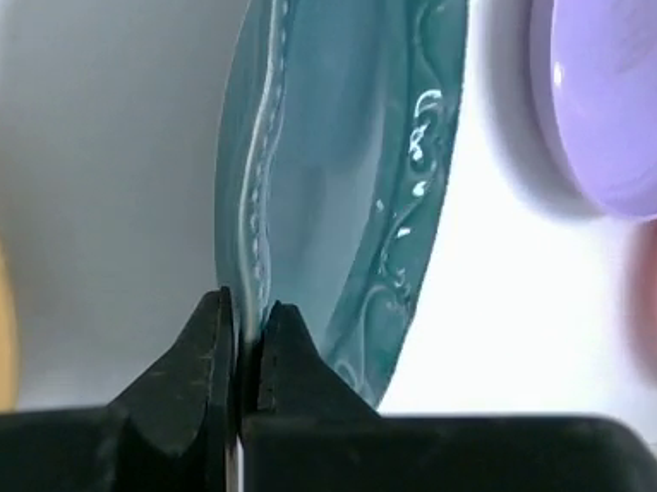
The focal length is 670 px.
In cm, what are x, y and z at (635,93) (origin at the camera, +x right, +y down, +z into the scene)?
(16.6, -8.3, 36.7)

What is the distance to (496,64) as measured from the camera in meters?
0.30

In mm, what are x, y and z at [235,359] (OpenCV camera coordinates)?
(-15, 18, 108)

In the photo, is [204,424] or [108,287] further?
[108,287]

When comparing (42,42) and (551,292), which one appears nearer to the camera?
(42,42)

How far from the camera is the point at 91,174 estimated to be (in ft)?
0.67

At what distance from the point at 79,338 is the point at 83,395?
20mm

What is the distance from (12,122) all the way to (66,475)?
0.588 feet

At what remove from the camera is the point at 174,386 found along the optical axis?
93 millimetres

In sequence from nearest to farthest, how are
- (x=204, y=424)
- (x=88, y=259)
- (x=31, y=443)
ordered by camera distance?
1. (x=31, y=443)
2. (x=204, y=424)
3. (x=88, y=259)

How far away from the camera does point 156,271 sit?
0.737ft

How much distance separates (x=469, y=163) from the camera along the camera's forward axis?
30.3cm

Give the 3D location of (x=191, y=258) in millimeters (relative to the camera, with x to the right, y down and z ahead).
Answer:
(-48, 4, 231)

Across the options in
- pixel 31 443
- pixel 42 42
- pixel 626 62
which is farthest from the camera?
pixel 626 62

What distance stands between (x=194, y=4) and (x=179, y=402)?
0.16m

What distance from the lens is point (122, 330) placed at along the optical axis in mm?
222

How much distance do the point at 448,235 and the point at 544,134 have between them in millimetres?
67

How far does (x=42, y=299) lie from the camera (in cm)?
20.4

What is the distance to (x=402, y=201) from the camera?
22.2cm

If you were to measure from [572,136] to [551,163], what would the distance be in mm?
16

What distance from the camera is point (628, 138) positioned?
14.62 inches

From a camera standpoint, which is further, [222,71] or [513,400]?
[513,400]

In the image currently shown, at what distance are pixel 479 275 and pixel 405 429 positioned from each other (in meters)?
0.30
